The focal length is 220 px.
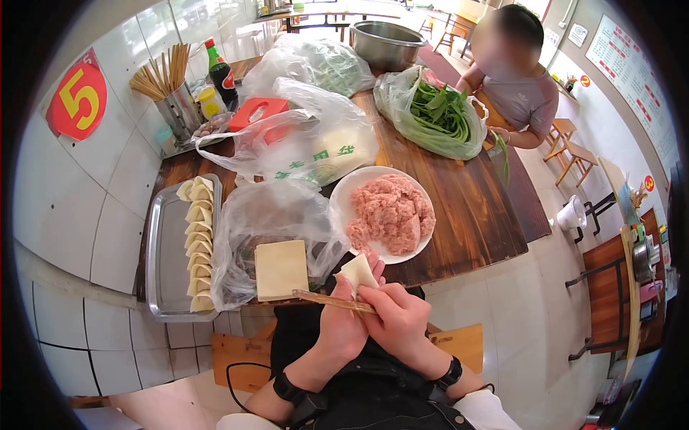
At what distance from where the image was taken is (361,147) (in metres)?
0.350

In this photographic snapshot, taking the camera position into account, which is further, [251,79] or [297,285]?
[251,79]

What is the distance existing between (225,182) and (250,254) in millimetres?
191

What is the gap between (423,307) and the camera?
0.880 ft

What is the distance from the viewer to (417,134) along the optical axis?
486 millimetres

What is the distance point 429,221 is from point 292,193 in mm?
246

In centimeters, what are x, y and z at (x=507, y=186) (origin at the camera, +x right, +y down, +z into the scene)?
(56.6, -11.5, 63.8)

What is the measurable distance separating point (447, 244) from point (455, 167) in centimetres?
21.9

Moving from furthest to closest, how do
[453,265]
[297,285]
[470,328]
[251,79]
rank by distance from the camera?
[470,328] > [251,79] > [453,265] > [297,285]

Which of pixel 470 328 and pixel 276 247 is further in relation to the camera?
pixel 470 328

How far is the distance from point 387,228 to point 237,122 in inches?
16.31

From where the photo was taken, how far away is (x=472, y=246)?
416 mm

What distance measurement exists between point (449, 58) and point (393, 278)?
4.014 meters

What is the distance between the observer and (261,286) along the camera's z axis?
1.140 feet

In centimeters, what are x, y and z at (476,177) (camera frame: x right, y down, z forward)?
(33.3, -10.8, 50.3)

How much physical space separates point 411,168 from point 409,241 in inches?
7.91

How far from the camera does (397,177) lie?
40.5cm

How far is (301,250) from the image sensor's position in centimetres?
38.1

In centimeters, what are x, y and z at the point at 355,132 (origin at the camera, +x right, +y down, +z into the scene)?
(0.9, -13.4, 32.3)

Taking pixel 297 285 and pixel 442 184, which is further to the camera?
pixel 442 184

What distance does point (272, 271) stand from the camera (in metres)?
0.361

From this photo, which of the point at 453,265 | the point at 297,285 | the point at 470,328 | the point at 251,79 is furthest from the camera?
the point at 470,328

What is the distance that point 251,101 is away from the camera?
46.0 cm
